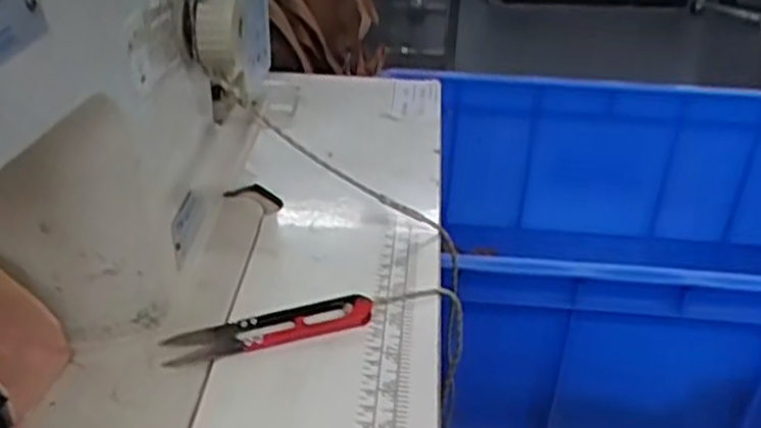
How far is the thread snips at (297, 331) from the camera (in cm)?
40.3
